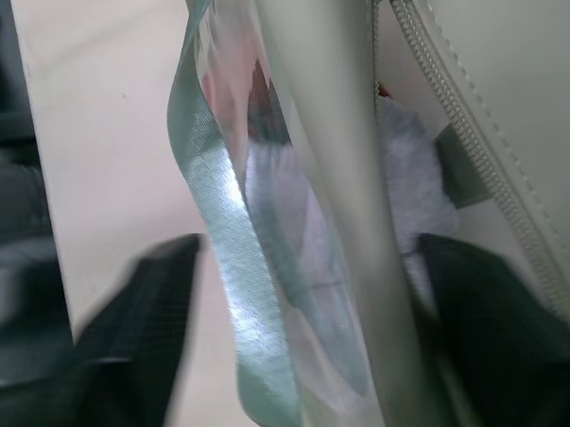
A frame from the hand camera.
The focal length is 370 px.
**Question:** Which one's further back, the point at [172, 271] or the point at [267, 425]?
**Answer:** point at [267, 425]

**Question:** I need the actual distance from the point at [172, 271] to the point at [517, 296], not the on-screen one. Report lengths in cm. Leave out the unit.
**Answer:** 6.7

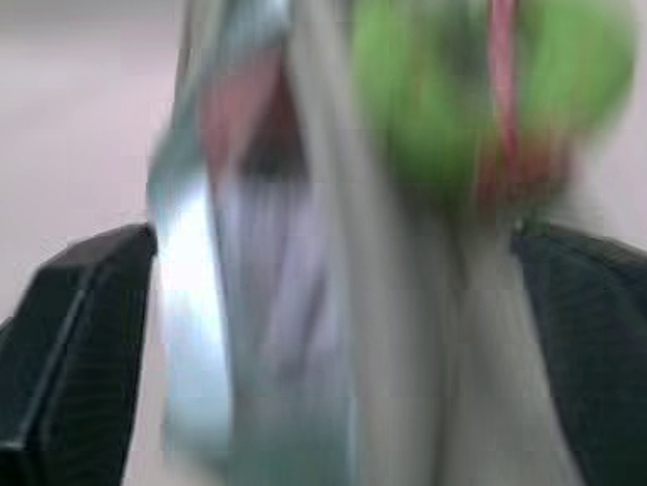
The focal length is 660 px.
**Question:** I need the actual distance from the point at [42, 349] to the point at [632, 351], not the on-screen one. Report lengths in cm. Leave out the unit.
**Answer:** 6.2

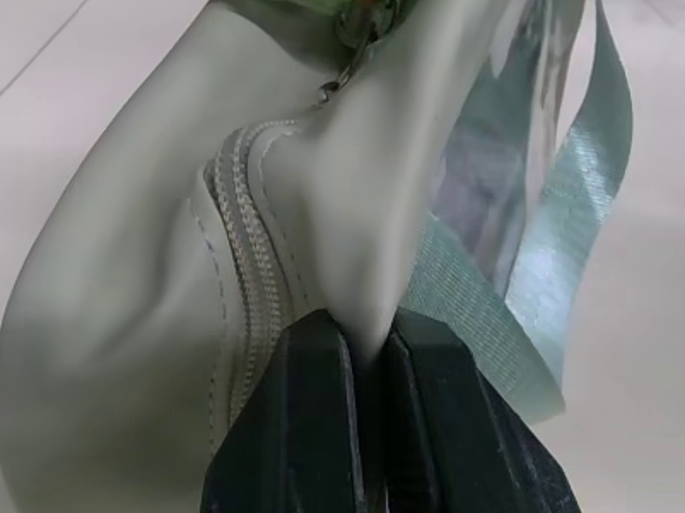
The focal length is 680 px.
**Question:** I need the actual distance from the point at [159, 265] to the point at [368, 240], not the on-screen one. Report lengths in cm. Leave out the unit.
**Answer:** 4.0

